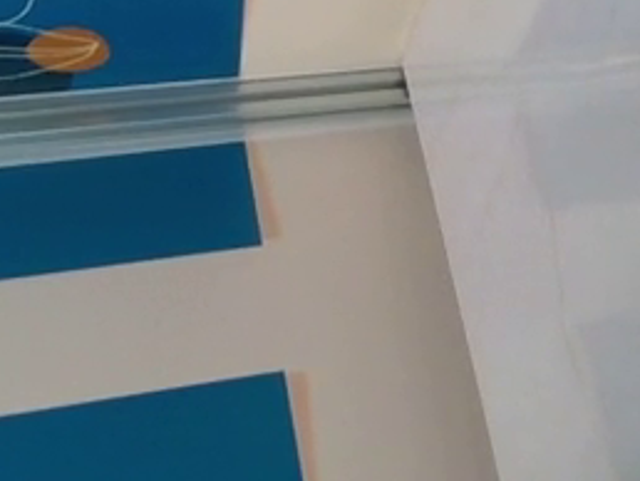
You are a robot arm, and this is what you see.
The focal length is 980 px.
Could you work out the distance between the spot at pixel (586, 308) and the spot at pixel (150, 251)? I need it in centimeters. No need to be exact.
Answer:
41
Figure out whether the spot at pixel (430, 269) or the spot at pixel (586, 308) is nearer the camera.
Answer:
spot at pixel (586, 308)
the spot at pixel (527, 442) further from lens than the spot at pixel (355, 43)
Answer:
Nope.
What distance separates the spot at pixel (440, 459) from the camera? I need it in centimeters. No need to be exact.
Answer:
76
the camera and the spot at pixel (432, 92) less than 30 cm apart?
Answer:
Nope.
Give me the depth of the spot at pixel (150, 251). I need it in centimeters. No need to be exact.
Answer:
81
